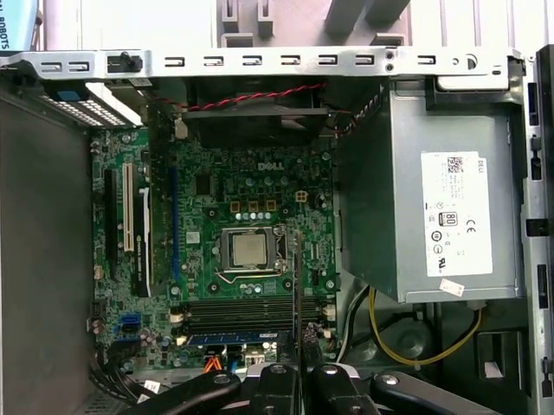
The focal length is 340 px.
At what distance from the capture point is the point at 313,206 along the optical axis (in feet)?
1.159

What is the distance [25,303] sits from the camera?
0.816 ft

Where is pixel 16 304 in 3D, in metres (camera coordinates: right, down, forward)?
(-0.184, 0.066, 0.240)

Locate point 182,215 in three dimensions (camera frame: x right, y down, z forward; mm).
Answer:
(-94, 4, 347)

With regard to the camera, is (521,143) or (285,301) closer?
(521,143)

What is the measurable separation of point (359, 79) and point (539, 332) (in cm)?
18.8

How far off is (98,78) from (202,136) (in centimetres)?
7.9

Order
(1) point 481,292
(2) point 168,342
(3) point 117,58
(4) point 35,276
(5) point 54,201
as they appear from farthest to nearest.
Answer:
(2) point 168,342 → (5) point 54,201 → (4) point 35,276 → (1) point 481,292 → (3) point 117,58

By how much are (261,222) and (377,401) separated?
254mm

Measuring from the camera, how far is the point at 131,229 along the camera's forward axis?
0.329 m

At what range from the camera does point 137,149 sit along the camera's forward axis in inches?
13.64

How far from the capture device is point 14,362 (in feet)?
0.775

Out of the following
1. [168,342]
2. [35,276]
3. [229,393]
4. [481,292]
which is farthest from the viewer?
[168,342]

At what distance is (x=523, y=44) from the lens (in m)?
0.380

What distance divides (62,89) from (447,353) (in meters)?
0.355

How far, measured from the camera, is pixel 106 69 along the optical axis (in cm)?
19.2

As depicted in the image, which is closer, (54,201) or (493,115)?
(493,115)

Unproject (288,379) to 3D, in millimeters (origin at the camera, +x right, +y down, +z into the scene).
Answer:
(4, 51, 105)

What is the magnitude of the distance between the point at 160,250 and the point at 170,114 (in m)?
0.125

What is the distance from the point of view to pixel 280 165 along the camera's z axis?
35.3 cm

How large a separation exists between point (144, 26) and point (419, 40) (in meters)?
0.299

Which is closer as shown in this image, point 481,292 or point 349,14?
point 481,292

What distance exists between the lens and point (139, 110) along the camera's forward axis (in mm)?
288
